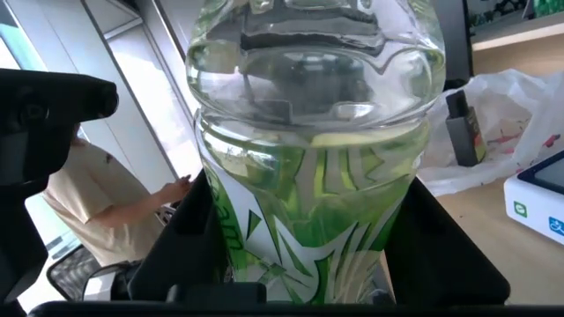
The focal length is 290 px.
Operator: whether the surface at (516, 165) is farther from the viewer than the surface at (524, 232)
Robot: Yes.
Operator: what's the real distance the surface at (456, 94) to the surface at (549, 235)
Reply in plain English.
Robot: The distance separating the surface at (456, 94) and the surface at (549, 235) is roughly 0.303m.
Operator: Can you tell me which is farther away, the surface at (527, 38) or the surface at (549, 235)? Reply in plain English.
Robot: Ranking the surface at (527, 38) and the surface at (549, 235) by depth, the farther comes out as the surface at (527, 38).
